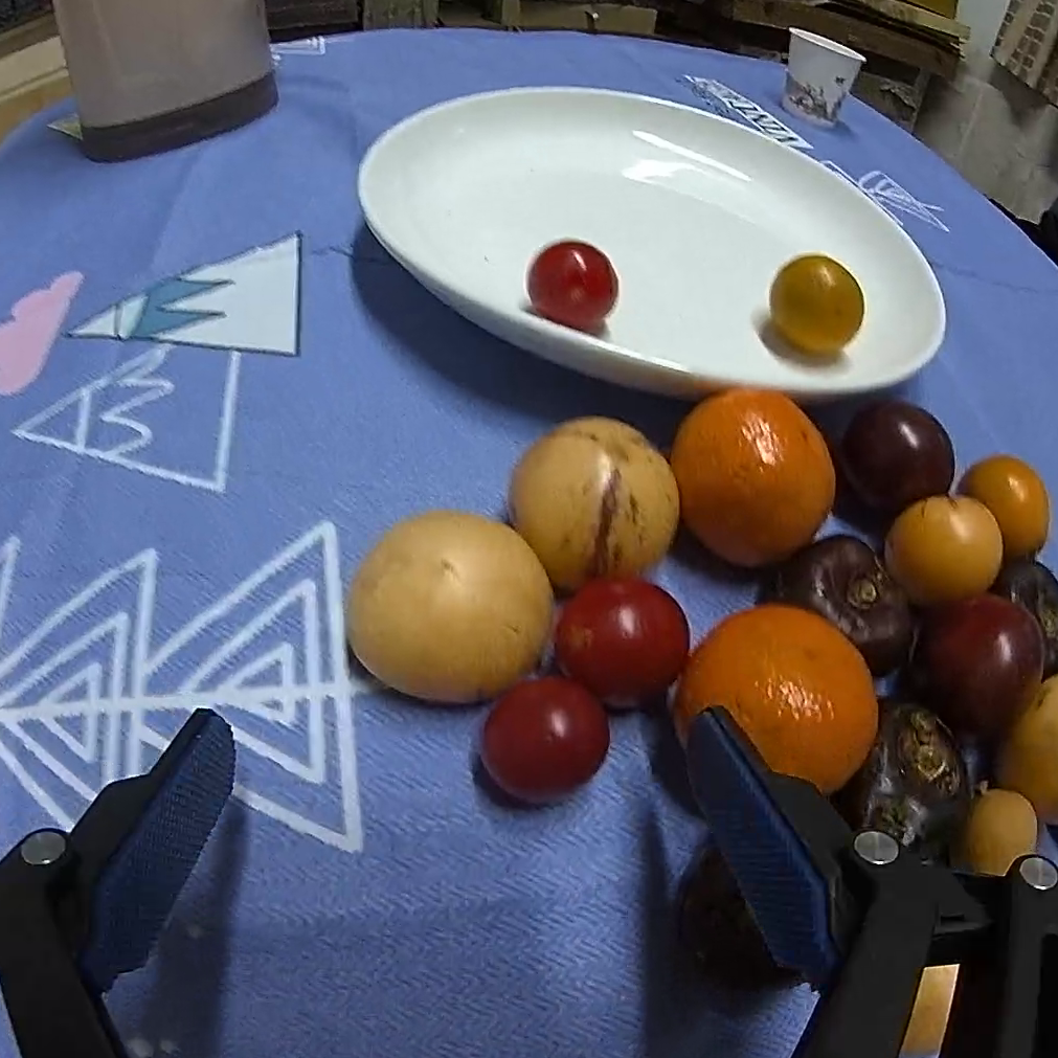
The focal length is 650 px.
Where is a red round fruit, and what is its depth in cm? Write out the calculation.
Position in the image: (625, 638)
Opposite edges: (586, 688), (660, 589)
Span in the image = sqrt((660 - 586)**2 + (688 - 589)**2) = 124 px
Real span ~ 2.7 cm
Depth = focal length * real span / span in the image = 650 * 2.7 / 124 = 14.2 cm
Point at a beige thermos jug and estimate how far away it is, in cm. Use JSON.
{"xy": [159, 62], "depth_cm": 30.0}
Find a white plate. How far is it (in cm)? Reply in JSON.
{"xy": [695, 203], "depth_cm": 28.2}
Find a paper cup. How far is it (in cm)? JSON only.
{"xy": [823, 71], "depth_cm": 38.2}
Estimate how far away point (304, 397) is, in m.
0.206
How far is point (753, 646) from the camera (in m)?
0.120
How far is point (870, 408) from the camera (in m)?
0.169
